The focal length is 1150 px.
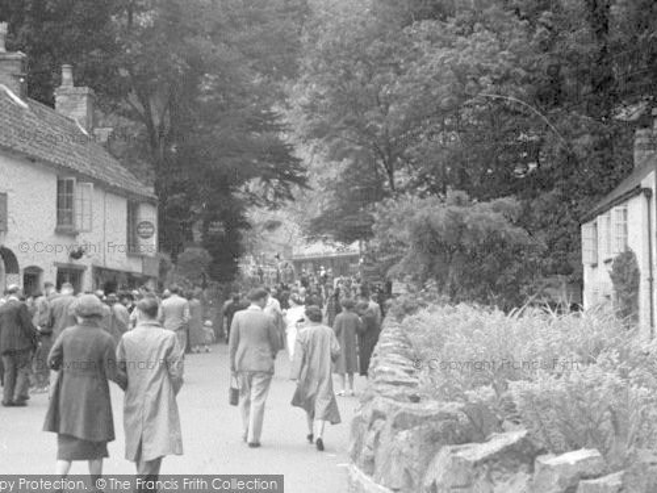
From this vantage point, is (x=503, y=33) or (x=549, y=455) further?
(x=503, y=33)

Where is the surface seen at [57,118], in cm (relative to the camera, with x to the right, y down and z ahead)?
(-862, -405, 3641)

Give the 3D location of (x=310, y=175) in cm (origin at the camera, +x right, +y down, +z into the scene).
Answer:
(-86, -342, 5537)

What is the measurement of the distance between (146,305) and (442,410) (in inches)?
128

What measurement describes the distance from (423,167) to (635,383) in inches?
1250

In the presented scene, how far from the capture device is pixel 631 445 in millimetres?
7154

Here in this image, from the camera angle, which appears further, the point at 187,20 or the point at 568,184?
the point at 187,20

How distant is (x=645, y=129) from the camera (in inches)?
1309

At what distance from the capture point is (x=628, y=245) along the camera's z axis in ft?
93.0

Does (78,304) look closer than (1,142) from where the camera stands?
Yes

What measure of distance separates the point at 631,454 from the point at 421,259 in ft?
63.6

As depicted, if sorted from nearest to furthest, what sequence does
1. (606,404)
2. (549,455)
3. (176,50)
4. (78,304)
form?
1. (549,455)
2. (606,404)
3. (78,304)
4. (176,50)

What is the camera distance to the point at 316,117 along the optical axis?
44.8 metres

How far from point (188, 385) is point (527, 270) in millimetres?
8878

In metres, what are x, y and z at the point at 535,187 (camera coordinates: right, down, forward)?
(6.81, -1.95, 37.86)

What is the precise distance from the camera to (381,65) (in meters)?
43.8

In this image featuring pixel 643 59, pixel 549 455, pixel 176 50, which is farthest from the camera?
pixel 176 50

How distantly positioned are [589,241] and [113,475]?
2392cm

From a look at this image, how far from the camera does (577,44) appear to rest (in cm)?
3571

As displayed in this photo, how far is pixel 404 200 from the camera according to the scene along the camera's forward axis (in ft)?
90.3

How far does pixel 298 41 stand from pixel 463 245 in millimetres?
25041

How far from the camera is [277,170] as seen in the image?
156 feet

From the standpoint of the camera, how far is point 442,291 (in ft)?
86.4
